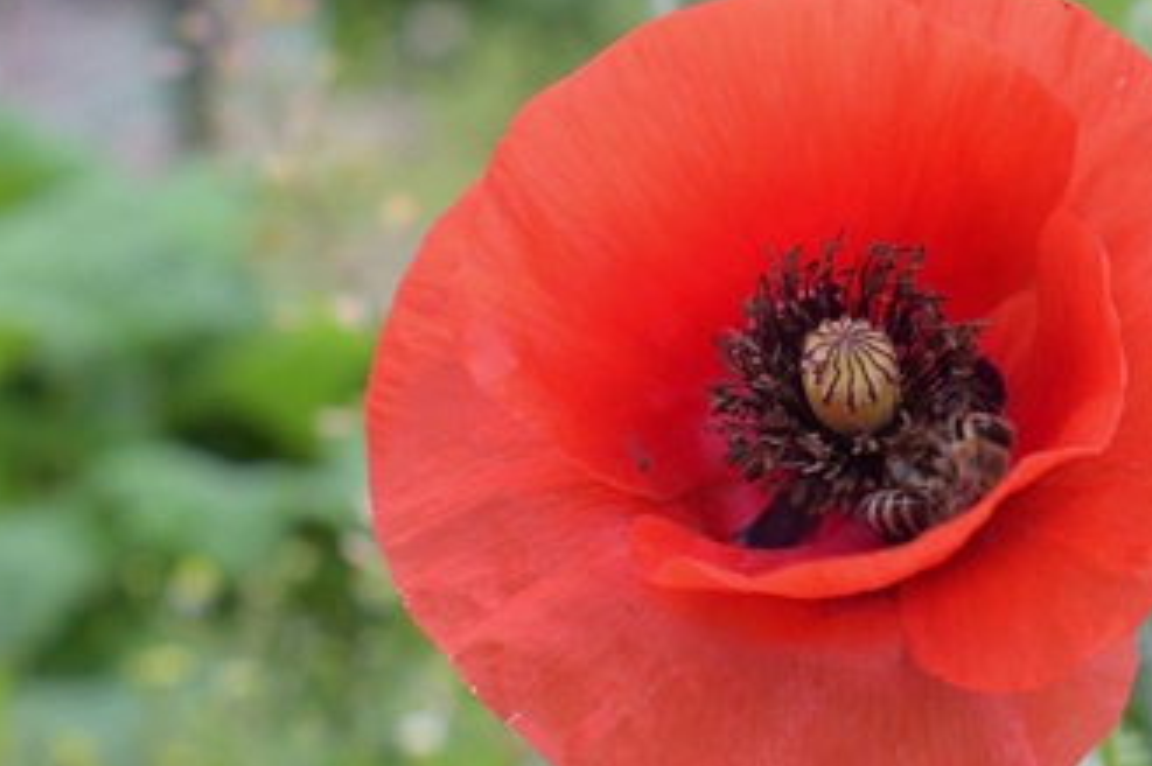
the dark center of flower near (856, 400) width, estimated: 24 mm
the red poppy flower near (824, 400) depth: 322 mm
